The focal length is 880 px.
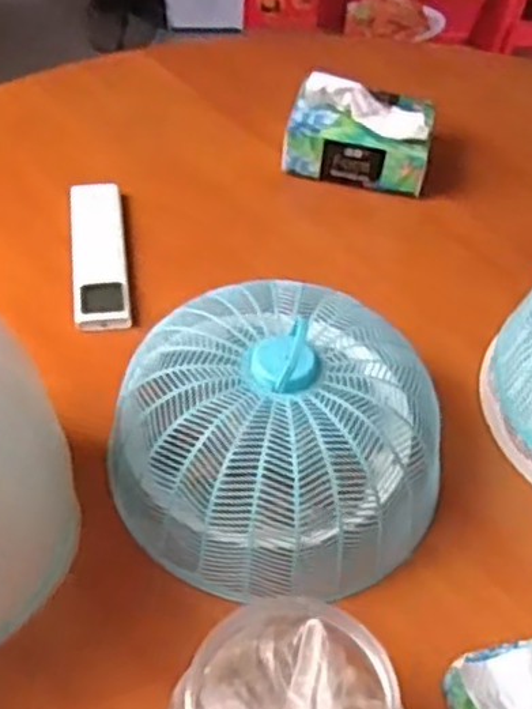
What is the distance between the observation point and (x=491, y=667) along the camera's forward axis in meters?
0.490

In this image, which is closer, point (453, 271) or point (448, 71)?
point (453, 271)

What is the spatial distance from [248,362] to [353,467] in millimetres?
99

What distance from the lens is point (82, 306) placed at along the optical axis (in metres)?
0.725

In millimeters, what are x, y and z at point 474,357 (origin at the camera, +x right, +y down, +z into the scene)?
(169, 3, 717)

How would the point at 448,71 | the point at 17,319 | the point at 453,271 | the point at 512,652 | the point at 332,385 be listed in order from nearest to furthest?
the point at 512,652
the point at 332,385
the point at 17,319
the point at 453,271
the point at 448,71

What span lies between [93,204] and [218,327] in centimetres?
26.8

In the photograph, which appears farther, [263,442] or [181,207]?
[181,207]

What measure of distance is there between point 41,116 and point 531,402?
56.2cm

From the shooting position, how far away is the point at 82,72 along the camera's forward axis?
3.189ft

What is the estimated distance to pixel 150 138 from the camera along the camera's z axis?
0.900 metres

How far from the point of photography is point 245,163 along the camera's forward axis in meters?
0.886

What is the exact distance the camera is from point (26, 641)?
1.803 feet

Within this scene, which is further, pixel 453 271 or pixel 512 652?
pixel 453 271

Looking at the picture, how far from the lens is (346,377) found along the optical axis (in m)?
0.581

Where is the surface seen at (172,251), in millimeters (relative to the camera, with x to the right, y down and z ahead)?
(-84, -91, 788)

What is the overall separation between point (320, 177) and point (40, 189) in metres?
0.262

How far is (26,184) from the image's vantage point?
81.0 centimetres

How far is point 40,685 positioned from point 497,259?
1.734ft

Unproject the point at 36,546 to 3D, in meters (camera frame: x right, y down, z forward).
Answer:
(-0.129, 0.107, 0.484)

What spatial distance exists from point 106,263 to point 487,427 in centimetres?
34.7

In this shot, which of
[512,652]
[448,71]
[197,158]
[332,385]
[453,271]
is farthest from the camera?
[448,71]

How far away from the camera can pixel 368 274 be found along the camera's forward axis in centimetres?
79.4
